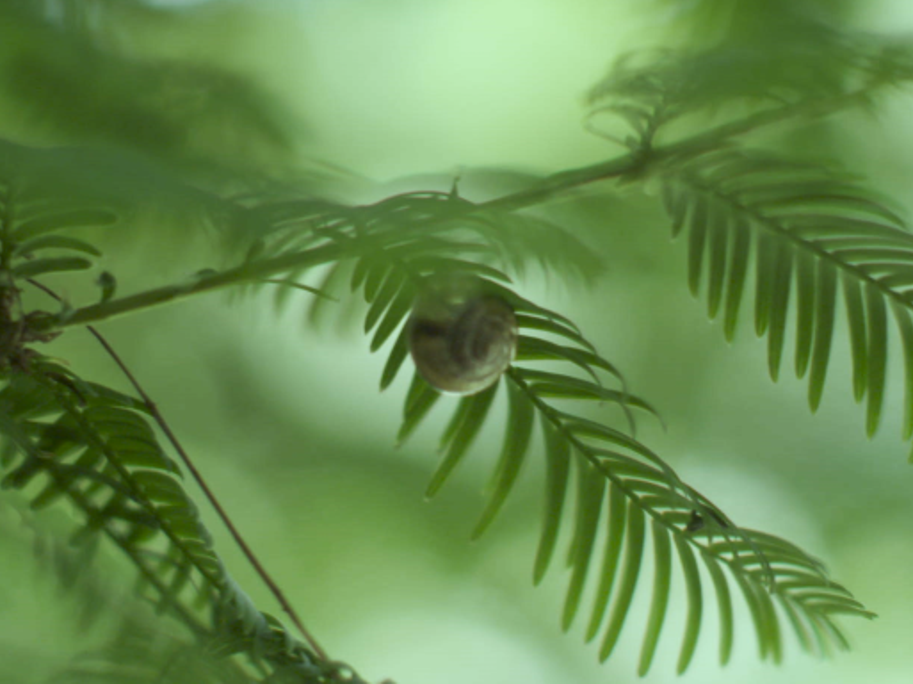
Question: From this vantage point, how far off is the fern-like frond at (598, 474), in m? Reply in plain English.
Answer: The distance between the lens and the fern-like frond at (598, 474) is 0.16 meters.

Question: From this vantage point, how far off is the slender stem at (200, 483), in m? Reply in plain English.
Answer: The distance between the lens and the slender stem at (200, 483) is 0.15 meters.

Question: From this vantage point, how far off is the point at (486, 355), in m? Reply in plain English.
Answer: The distance between the lens and the point at (486, 355) is 0.14 meters.

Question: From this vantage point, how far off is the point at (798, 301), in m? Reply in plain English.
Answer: The distance between the lens and the point at (798, 301) is 0.16 meters.

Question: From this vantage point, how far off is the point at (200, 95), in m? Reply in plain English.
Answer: The distance between the lens and the point at (200, 95) is 0.17 meters.

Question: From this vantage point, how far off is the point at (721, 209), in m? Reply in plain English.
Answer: The distance between the lens and the point at (721, 209) is 0.16 meters.

